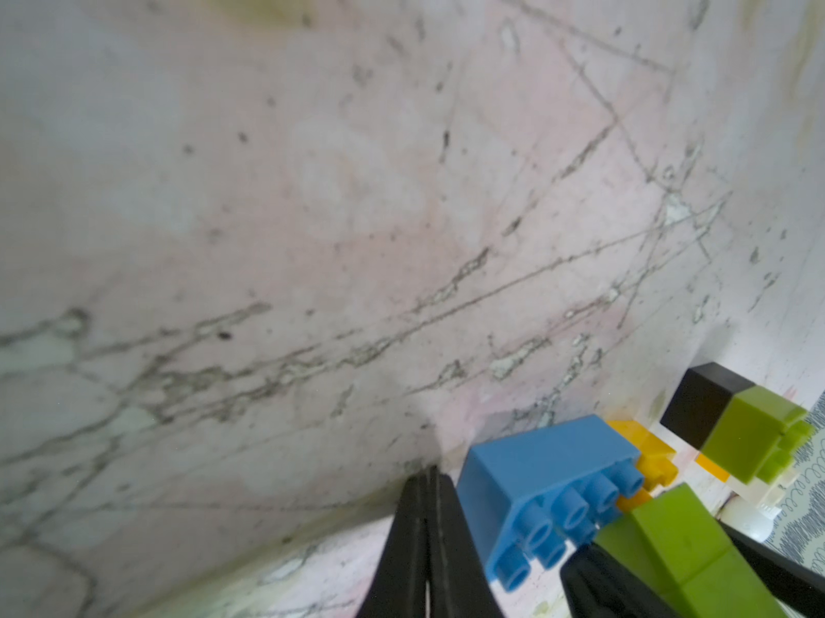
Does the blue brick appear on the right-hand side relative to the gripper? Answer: Yes
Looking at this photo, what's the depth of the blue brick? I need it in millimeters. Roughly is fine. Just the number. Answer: 92
